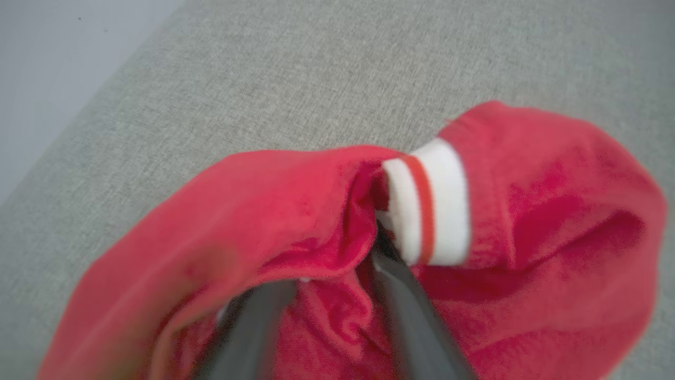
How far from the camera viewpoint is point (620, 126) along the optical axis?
129mm

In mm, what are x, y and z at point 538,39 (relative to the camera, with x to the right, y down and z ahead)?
(122, -87, 150)

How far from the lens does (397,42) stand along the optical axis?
150 millimetres

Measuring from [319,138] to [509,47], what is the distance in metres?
0.13

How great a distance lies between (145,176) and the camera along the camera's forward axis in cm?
12.8

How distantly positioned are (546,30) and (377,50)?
0.11 metres

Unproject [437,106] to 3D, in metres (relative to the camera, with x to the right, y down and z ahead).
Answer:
(0.053, -0.039, 0.133)

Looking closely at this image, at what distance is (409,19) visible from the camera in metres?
0.16

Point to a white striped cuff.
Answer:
(432, 206)

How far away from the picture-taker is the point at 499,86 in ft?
0.45

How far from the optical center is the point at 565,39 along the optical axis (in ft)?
0.49

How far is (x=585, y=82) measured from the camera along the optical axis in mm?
139

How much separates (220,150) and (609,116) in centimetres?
20.6

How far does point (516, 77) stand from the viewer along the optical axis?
0.14 m
